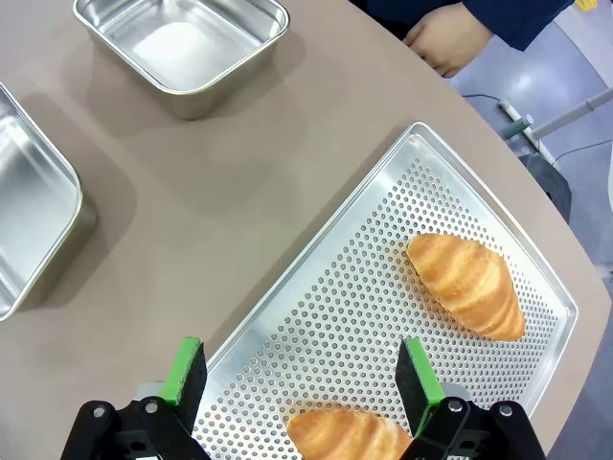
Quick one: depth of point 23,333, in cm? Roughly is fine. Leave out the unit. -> 21
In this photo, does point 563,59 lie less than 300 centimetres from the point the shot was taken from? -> Yep
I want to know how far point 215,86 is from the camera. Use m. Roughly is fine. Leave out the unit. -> 0.23
